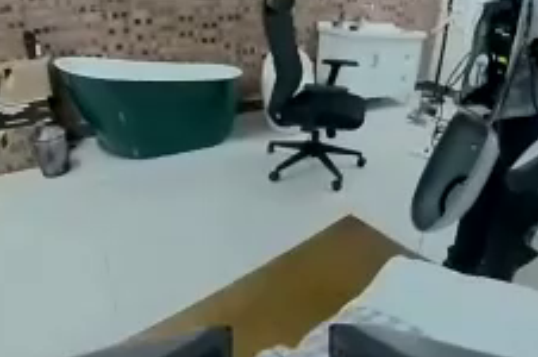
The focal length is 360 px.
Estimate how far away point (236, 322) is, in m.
0.442
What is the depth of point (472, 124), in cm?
118.6
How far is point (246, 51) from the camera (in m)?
3.144
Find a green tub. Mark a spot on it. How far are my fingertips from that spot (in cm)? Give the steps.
Where the fingertips would meet: at (301, 318), depth ≈ 11.0 cm
Green tub: at (141, 113), depth ≈ 224.0 cm
Forward = object depth - fingertip depth = 224.0 - 11.0 = 213.0 cm
Right of the fingertips ≈ -87.6 cm
Down from the fingertips ≈ -30.6 cm
Distance = √(forward² + right² + down²) = √(213.0² + (-87.6)² + (-30.6)²) = 232.3 cm
